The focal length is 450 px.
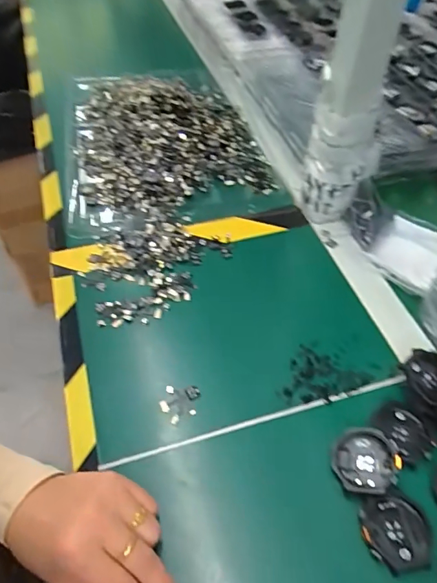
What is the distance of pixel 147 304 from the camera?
0.459 m

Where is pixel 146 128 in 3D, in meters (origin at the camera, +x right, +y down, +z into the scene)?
(-0.103, -0.232, 0.643)

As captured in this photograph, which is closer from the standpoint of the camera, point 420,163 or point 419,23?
point 420,163

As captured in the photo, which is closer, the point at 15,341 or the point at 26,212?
the point at 26,212

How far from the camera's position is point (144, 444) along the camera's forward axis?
0.507 metres

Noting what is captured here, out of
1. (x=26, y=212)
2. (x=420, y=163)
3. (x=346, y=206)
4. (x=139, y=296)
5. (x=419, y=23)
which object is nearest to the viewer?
(x=139, y=296)

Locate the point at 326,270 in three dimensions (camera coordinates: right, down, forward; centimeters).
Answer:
(11.8, -2.3, 49.3)

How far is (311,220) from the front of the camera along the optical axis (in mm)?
543

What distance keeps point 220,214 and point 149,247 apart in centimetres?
9.9

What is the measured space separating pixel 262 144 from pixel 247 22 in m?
0.391

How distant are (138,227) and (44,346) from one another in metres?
0.997

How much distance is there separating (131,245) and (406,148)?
38.2 centimetres

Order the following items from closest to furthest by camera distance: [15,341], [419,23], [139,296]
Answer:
1. [139,296]
2. [419,23]
3. [15,341]

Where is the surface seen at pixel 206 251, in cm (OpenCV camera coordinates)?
(-1.4, -4.6, 51.1)

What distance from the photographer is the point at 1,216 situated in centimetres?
121.4

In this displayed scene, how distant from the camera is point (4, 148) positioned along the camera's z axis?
995 millimetres

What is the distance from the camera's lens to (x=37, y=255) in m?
1.324

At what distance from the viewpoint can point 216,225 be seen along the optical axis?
1.751ft

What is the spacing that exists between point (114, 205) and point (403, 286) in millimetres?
346

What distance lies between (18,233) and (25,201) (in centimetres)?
12.8

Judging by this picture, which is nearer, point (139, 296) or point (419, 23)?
point (139, 296)

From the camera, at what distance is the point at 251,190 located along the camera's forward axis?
57.9 cm

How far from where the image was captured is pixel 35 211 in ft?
3.977
